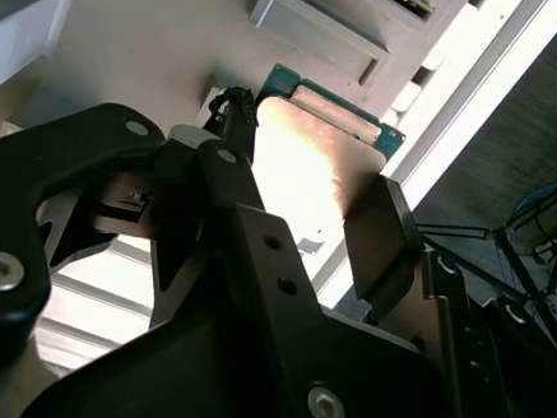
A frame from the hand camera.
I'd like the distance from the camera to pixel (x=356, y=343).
3.4 inches.
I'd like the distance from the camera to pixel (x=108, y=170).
3.8 inches.
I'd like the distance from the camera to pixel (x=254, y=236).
3.4 inches.
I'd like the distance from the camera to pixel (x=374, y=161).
5.9 inches.
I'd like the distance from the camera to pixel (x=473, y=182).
48.7 inches.
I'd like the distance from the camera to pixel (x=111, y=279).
11.7 inches.
